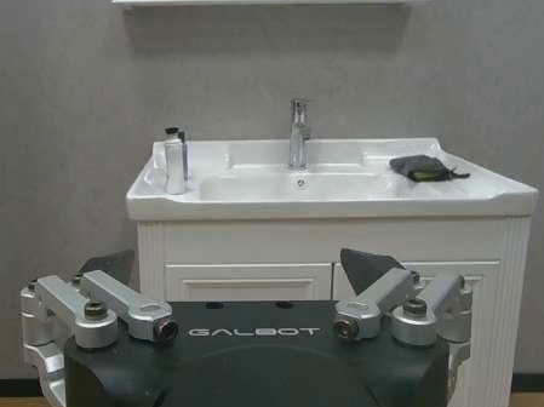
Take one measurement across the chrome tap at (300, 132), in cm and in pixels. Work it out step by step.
Real size ≈ 18.4 cm
Edges: (298, 169), (302, 101)
Apparent size = sqrt((302 - 298)^2 + (169 - 101)^2) = 68 px
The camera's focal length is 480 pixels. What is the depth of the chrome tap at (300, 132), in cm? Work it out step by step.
Distance from the camera = focal length * real size / apparent size = 480 * 18.4 / 68 = 129.9 cm
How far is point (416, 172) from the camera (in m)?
1.14
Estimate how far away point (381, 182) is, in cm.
122.7
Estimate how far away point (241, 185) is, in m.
1.24
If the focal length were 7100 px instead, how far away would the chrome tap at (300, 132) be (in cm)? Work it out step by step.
Distance from the camera = focal length * real size / apparent size = 7100 * 18.4 / 68 = 1921.2 cm
